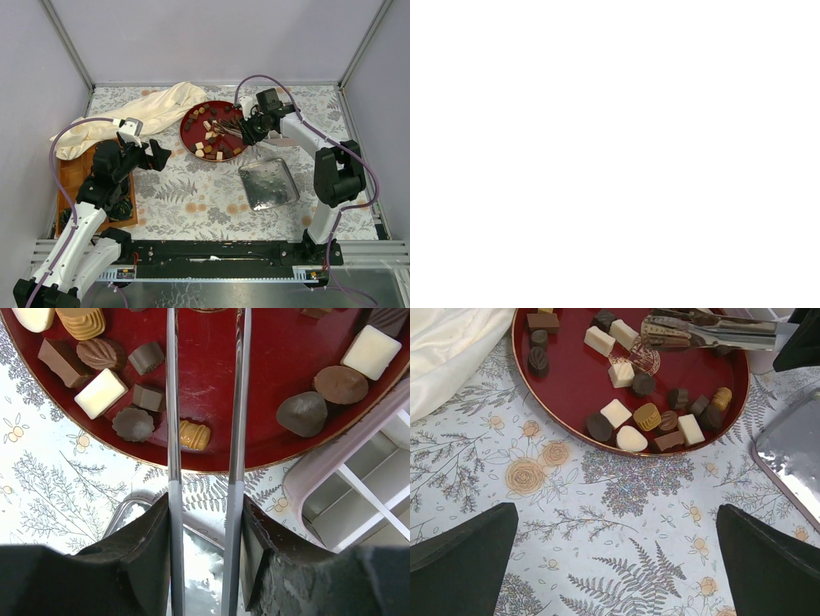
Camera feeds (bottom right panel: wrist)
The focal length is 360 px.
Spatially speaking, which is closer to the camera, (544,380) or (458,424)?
(458,424)

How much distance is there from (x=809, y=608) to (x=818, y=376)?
54.6 centimetres

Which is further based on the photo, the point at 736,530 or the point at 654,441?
the point at 654,441

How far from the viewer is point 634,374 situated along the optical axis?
43.9cm

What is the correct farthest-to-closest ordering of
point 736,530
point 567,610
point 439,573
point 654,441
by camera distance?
point 654,441
point 567,610
point 736,530
point 439,573

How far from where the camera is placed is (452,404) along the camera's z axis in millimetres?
381

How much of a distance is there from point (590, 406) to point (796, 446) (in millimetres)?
273

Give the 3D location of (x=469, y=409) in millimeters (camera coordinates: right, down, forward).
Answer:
(-156, -57, 383)

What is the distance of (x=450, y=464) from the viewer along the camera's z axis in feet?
1.17

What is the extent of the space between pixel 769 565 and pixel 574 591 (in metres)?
0.27

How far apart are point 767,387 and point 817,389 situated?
0.08 metres

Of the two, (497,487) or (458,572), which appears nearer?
(458,572)

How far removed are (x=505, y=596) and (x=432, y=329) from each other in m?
0.28

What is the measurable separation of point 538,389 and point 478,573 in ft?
1.05

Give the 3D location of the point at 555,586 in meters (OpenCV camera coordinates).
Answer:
(-0.056, 0.117, 0.332)

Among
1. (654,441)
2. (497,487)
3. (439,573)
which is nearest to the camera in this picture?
(439,573)

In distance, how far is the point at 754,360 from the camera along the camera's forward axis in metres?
0.48

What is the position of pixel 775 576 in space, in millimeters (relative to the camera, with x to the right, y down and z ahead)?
(43, 31, 93)

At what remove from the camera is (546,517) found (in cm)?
35.5

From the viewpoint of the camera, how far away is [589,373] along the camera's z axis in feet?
1.41

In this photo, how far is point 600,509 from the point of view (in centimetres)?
37.0

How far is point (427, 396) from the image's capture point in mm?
328

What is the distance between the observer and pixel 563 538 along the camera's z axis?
350 mm
